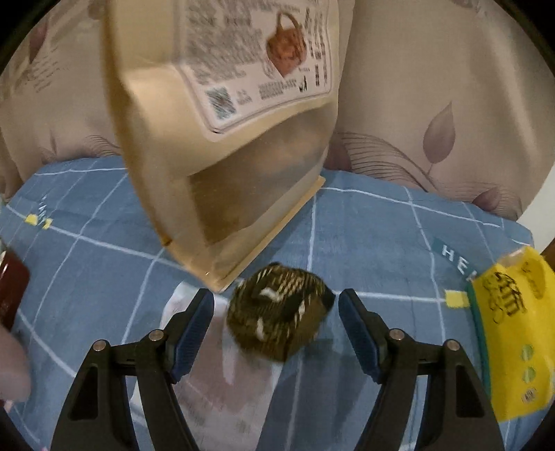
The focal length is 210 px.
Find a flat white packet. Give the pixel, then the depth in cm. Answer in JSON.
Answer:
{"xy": [222, 368], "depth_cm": 10.9}

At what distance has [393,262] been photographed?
0.17 m

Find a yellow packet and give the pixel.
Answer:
[510, 326]

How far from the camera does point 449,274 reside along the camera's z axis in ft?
0.52

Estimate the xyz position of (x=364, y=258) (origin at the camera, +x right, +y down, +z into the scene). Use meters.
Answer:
(0.073, 0.020, 0.168)

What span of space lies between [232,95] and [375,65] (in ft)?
0.58

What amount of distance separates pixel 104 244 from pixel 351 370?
238 mm

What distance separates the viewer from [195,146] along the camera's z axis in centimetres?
7.2

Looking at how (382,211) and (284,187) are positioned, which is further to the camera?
(382,211)

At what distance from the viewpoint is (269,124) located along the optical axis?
0.11 meters

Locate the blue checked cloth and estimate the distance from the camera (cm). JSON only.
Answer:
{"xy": [375, 236], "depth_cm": 18.4}

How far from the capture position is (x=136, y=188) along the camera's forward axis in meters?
0.12

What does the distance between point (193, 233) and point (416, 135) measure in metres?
0.27

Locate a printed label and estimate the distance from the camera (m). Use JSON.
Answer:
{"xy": [229, 115], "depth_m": 0.082}

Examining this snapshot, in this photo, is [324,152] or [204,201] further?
[324,152]

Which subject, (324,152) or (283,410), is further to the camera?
(324,152)

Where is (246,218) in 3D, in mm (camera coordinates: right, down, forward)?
(-18, -10, 127)

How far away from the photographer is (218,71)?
0.07 metres

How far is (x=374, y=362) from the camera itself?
0.205 ft

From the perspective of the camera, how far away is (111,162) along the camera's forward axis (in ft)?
0.83

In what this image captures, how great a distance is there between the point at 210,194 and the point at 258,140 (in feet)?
0.13
